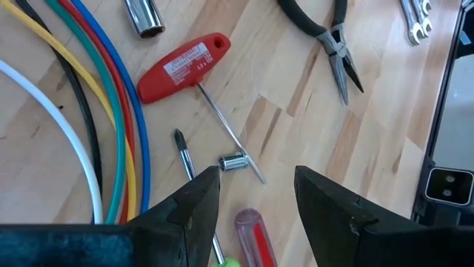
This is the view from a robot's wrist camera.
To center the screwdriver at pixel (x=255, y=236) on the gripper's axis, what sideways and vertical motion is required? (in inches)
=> Shift 0.1 inches to the right and 3.0 inches down.
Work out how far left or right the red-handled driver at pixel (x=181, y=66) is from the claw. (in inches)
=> I'd say 1.9 inches to the left.
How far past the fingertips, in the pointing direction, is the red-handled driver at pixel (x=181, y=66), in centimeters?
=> That'd be 7.0 centimeters.
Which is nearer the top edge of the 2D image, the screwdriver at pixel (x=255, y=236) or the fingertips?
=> The fingertips are nearer the top of the 2D image than the screwdriver at pixel (x=255, y=236).
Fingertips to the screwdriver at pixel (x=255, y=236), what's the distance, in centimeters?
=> Something like 8.8 centimeters.
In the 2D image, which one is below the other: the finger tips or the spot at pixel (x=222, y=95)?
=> The finger tips appear below the spot at pixel (x=222, y=95) in the 2D image.
